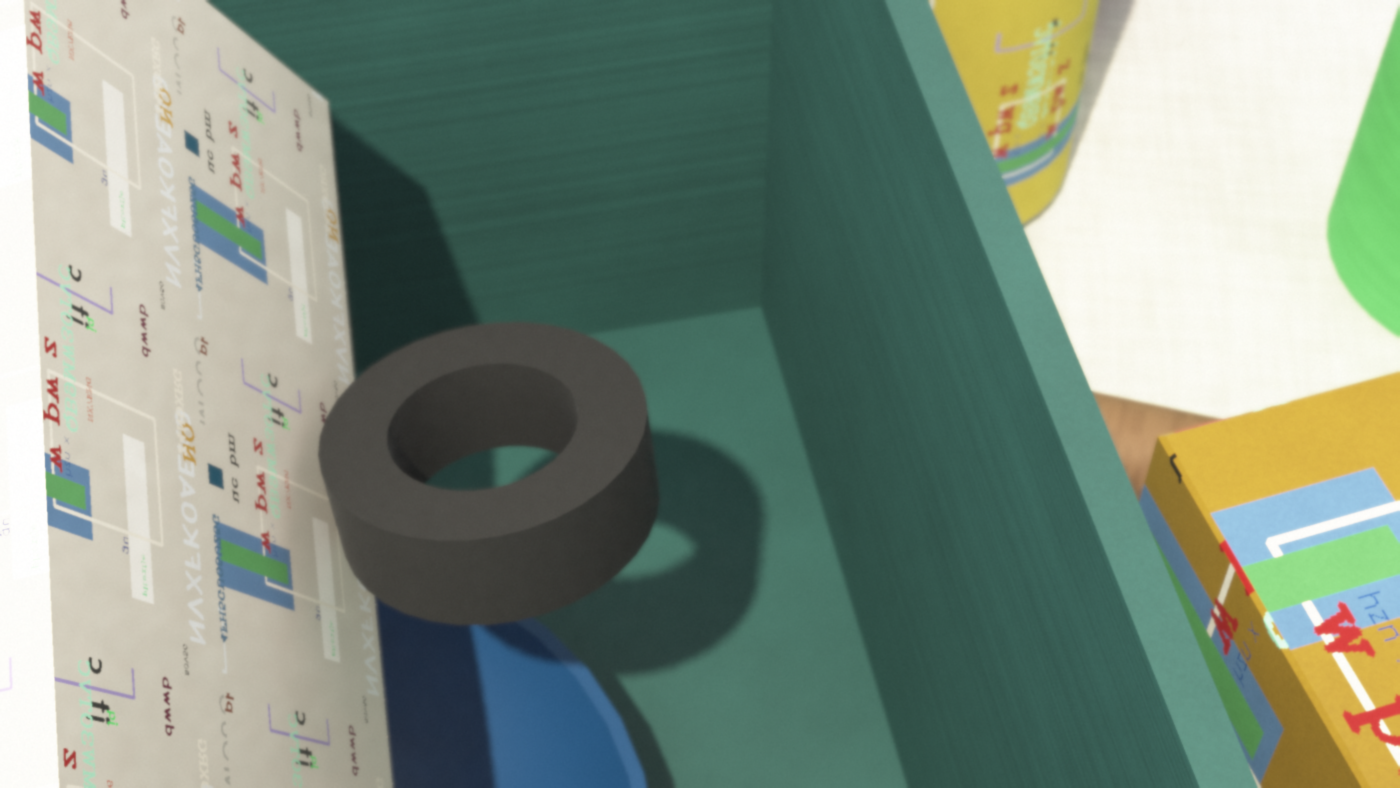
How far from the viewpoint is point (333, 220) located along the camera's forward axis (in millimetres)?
393

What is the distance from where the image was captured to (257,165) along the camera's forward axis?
1.205 feet

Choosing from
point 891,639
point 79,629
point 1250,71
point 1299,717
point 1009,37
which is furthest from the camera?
point 1250,71

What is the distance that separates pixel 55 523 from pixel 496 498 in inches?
3.04

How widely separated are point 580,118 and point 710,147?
3.4cm

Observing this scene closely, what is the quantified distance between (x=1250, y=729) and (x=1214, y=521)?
0.109 feet

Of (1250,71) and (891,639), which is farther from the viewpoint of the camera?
(1250,71)

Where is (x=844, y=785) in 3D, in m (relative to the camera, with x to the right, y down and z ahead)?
(0.031, 0.084, 0.459)

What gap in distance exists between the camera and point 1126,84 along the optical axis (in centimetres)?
59.8

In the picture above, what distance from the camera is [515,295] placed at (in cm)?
52.0

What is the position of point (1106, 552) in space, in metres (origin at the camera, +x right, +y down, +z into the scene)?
(0.056, 0.022, 0.295)

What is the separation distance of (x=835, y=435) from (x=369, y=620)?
14.0 cm

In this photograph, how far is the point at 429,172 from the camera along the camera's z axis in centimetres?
48.2

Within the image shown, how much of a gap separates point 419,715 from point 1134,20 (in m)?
0.301

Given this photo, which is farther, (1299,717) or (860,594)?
(860,594)

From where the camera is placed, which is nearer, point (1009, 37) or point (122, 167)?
point (122, 167)

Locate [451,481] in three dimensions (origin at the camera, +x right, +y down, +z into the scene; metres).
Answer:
(-0.059, 0.021, 0.509)

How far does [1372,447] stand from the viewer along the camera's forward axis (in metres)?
0.333

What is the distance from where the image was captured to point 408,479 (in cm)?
34.5

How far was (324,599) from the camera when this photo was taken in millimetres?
354

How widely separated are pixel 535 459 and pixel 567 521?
178 mm

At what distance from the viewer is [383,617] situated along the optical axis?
45.7 centimetres

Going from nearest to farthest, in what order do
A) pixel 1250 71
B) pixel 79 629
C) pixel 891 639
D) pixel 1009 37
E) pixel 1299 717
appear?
1. pixel 79 629
2. pixel 1299 717
3. pixel 891 639
4. pixel 1009 37
5. pixel 1250 71
